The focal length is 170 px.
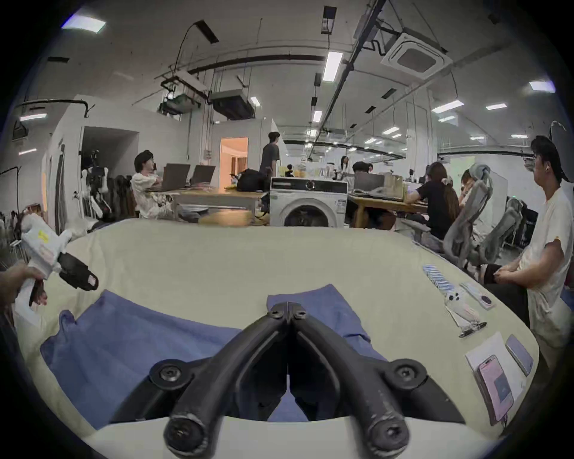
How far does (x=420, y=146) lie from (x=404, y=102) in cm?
180.4

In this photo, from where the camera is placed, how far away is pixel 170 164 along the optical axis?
3.286 feet

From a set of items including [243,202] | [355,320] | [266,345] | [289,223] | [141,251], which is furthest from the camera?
[289,223]

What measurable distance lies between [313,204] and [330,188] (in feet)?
0.569

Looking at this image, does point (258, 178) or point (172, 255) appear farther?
point (258, 178)

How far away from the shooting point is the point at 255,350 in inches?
2.51

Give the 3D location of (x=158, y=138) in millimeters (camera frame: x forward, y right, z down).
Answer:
(3700, -3882, -2759)

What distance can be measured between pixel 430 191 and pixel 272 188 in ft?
4.026

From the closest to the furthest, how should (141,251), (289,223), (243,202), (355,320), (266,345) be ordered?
(266,345)
(355,320)
(141,251)
(243,202)
(289,223)

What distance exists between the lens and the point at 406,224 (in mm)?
1072

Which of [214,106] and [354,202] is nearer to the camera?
[354,202]

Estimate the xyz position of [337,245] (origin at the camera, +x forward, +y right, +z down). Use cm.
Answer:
(69.6, 21.3, 6.6)

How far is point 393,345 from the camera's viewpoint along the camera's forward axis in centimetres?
22.2

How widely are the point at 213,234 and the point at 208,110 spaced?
635.6cm

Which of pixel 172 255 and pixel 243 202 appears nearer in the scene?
pixel 172 255

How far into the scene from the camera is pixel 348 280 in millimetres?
438

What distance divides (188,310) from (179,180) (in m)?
1.263

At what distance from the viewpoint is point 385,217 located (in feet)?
4.922

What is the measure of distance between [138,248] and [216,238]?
1.139 feet

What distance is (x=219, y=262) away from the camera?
50.0 centimetres

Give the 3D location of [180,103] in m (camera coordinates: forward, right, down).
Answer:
(3.607, -3.291, -3.921)

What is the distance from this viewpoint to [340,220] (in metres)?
1.273

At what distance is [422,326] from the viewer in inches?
9.80
